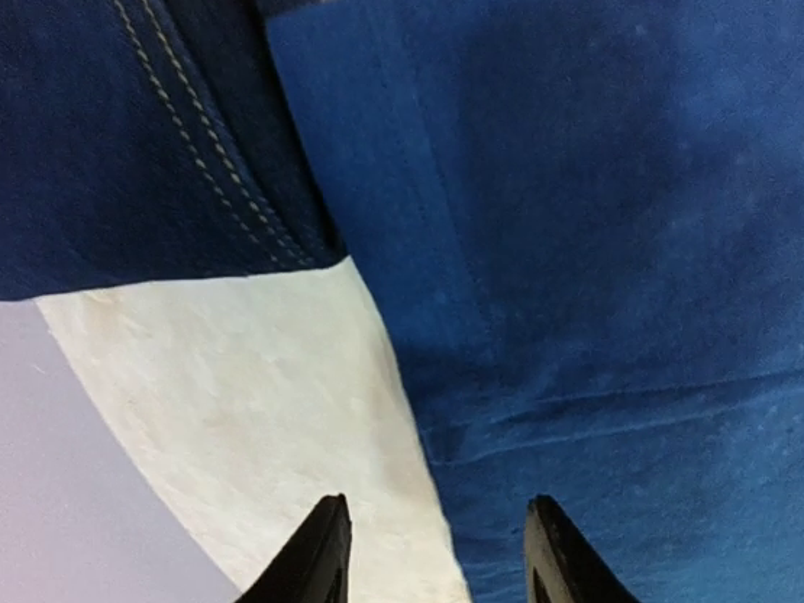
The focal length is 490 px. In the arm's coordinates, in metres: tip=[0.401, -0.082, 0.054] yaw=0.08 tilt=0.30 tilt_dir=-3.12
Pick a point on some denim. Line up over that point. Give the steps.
Denim: pixel (604, 155)
Where the gripper would land: (488, 386)
Offset right in the picture ≈ 0.023 m
Offset up in the picture ≈ 0.066 m
Picture right, in the arm's axes = (cos(yaw), sin(yaw)) = (cos(0.08), sin(0.08)) = (0.997, 0.080)
Picture up, in the arm's axes = (-sin(yaw), cos(yaw)) = (-0.080, 0.997)
Move = offset right * picture right + offset up * picture up = 0.023 * (0.997, 0.080) + 0.066 * (-0.080, 0.997) = (0.018, 0.068) m
Target = tip + move = (0.401, -0.082) + (0.018, 0.068) = (0.419, -0.014) m
Length of the move = sqrt(0.018^2 + 0.068^2) = 0.070 m
Lined up to begin with (within 0.02 m)? 0.070 >= 0.02, so no
